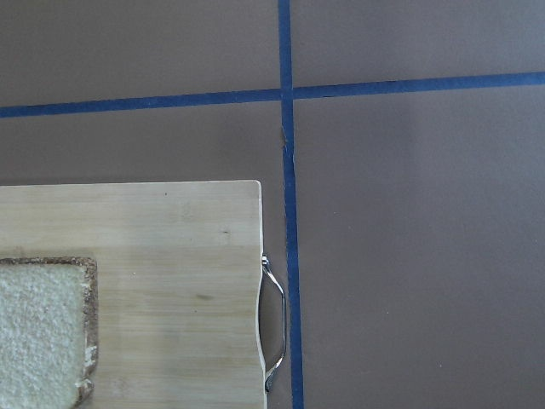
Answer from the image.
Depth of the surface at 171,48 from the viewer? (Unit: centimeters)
35.5 cm from the camera.

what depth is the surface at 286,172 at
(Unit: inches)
Around 13.6 in.

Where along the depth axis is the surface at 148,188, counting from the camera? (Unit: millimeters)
Roughly 346 mm from the viewpoint.

